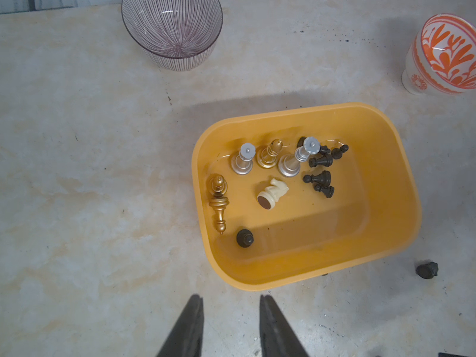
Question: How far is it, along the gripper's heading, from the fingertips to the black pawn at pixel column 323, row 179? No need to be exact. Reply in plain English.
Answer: The remaining forward travel before the fingers are even with the black pawn at pixel column 323, row 179 is 18cm.

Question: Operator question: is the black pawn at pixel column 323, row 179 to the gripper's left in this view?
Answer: no

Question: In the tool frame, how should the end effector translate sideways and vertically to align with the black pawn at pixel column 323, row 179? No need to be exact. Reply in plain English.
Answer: To center the black pawn at pixel column 323, row 179 on the tool axis, the gripper moves 13cm right and 2cm down.

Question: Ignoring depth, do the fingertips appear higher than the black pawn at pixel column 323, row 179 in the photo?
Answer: No.

